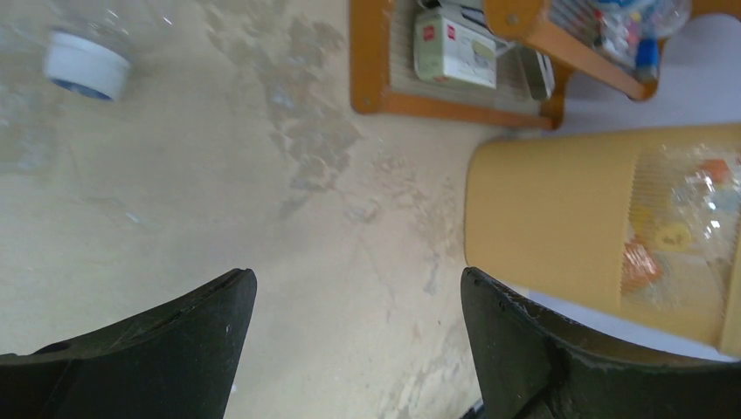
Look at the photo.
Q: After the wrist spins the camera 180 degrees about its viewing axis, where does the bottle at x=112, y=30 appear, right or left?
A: Right.
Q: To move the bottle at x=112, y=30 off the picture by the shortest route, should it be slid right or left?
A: Left.
